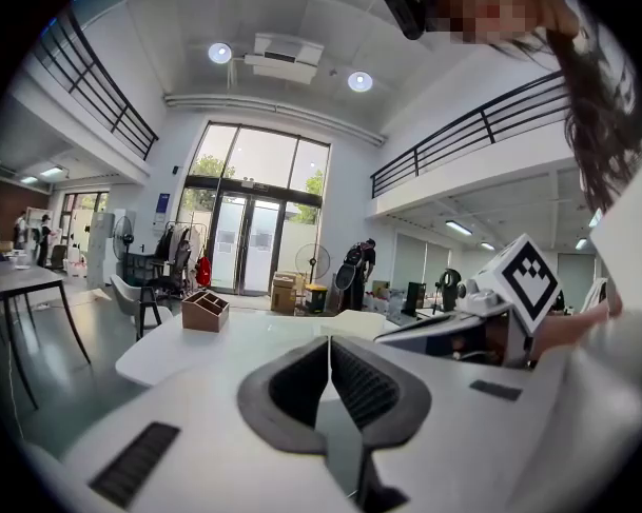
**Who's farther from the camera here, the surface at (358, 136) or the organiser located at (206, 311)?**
The surface at (358, 136).

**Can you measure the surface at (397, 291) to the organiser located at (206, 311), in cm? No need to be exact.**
Around 425 cm.

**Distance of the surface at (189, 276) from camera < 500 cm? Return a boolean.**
True

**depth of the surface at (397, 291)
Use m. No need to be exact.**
Around 3.90 m.

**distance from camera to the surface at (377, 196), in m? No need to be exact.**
Around 3.50 m.

